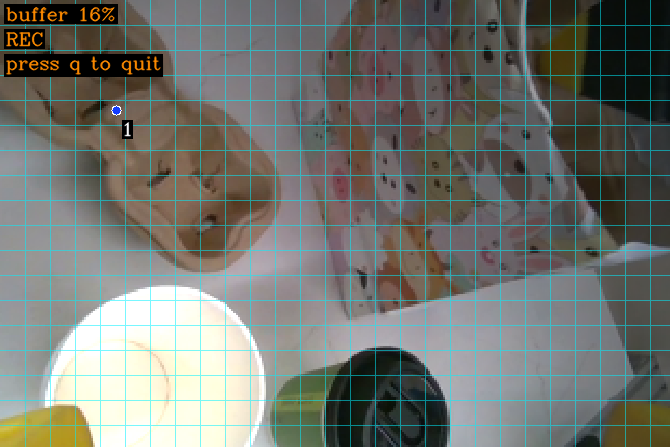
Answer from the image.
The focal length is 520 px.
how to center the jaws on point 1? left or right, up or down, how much Left 0.141 meters and up 0.007 meters.
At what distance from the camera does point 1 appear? 0.317 meters.
